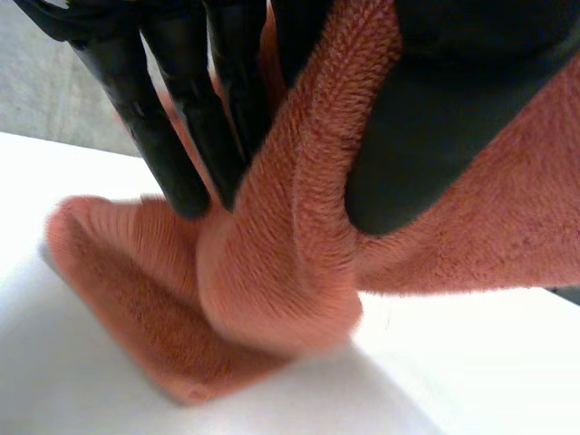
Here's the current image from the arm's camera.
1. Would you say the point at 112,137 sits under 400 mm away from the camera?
no
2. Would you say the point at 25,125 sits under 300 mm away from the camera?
no
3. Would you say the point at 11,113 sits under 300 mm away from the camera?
no
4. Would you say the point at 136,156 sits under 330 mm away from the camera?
no
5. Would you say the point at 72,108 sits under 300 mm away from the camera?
no
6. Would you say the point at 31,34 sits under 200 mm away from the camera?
no
